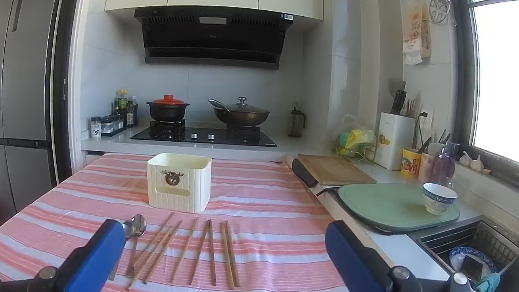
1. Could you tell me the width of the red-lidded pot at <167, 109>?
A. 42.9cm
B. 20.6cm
B.
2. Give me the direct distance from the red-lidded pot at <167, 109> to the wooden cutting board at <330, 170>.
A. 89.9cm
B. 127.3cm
A.
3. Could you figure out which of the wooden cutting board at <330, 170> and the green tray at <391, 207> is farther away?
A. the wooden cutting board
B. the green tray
A.
